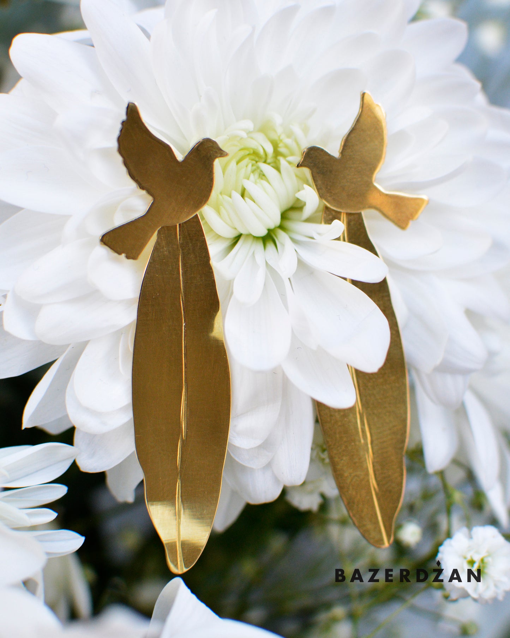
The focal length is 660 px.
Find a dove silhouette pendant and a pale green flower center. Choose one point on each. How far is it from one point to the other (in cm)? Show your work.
Dove silhouette pendant: at (174, 343), depth ≈ 11.2 cm
Pale green flower center: at (259, 181), depth ≈ 11.6 cm
Offset in the image plane ≈ 3.2 cm
Depth offset = 11.6 - 11.2 = 0.4 cm
Distance = √(offset in the image plane² + depth offset²) = √(3.2² + 0.4²) = 3.2 cm
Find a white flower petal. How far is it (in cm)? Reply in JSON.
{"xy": [342, 318], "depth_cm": 11.1}
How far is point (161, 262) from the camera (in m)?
0.11
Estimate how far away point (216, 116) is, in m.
0.11
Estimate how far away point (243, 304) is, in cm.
11.1
